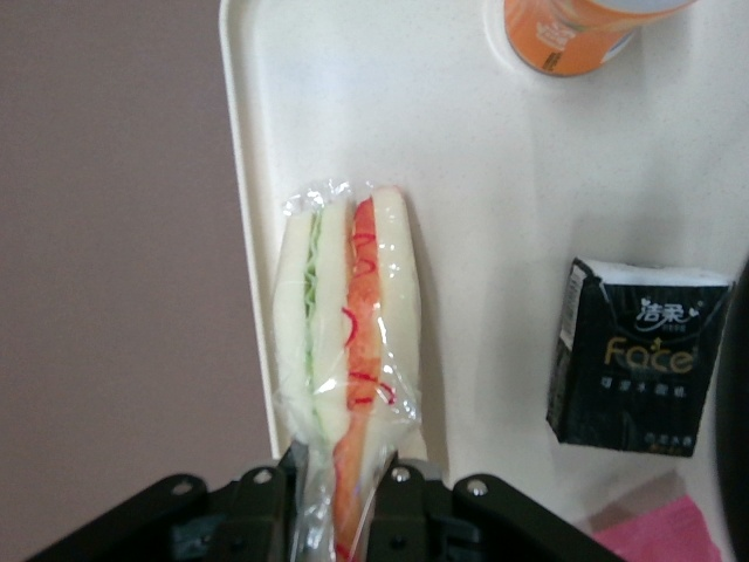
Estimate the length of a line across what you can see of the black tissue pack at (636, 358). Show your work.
Real span ≈ 7.1 cm
Edge pixels: (621, 449), (652, 268)
Span in pixels = √((652 - 621)² + (449 - 268)²) = 184 px
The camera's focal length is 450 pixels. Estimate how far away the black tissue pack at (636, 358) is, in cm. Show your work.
Depth = focal length · real span / span in pixels = 450 · 7.1 / 184 = 17.4 cm
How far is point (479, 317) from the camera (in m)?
0.195
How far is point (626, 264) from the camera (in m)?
0.181
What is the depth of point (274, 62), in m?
0.186
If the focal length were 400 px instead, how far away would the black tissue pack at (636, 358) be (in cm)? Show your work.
Depth = focal length · real span / span in pixels = 400 · 7.1 / 184 = 15.4 cm
